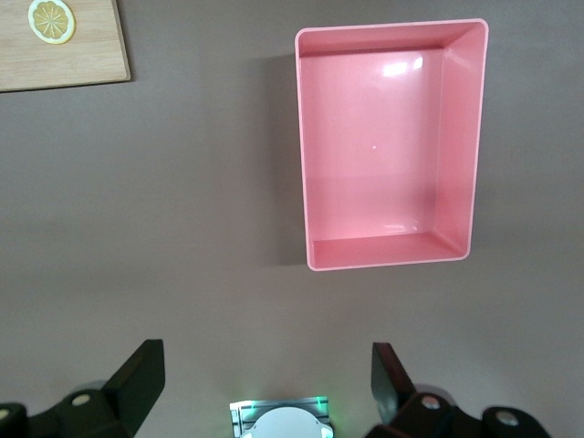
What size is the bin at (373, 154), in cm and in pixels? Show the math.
True size ≈ 32.4 cm
Edges: (390, 24), (404, 264)
Size in pixels = √((404 − 390)² + (264 − 24)²) = 240 px
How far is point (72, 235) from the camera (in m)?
0.588
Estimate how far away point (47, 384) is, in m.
0.669
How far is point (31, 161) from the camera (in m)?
0.551
